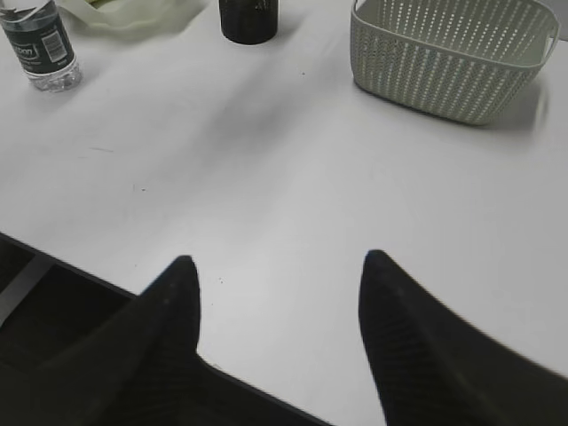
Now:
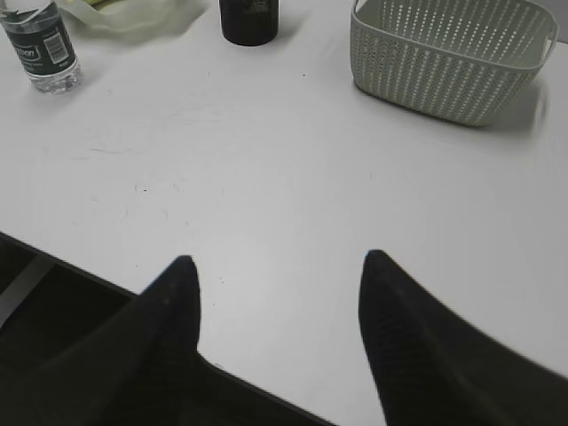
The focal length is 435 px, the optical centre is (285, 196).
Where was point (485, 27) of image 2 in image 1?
[486, 26]
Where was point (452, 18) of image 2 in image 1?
[452, 16]
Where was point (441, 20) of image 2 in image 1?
[442, 18]
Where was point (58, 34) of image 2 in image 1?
[56, 32]
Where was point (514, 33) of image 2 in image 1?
[515, 31]
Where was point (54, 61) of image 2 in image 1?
[52, 60]
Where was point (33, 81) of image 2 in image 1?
[31, 79]
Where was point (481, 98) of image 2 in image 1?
[482, 96]
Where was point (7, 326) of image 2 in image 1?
[7, 324]
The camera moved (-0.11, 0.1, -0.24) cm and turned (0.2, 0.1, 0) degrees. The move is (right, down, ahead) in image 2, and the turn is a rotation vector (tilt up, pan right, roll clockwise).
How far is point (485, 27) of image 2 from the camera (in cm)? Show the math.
Match in image 1: (486, 26)
Lens distortion: small
Corrected for the turn = (486, 26) rotated by (-0.2, -0.1, 0) degrees = (485, 28)
Shift in y = 28 − 27 = 1 px, too small to triangulate
Depth ≈ 52.2 cm
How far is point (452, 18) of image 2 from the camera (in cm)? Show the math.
Match in image 1: (452, 16)
Lens distortion: small
Corrected for the turn = (452, 16) rotated by (-0.2, -0.1, 0) degrees = (451, 18)
Shift in x = 451 − 452 = -1 px, too small to triangulate
Depth ≈ 53.5 cm
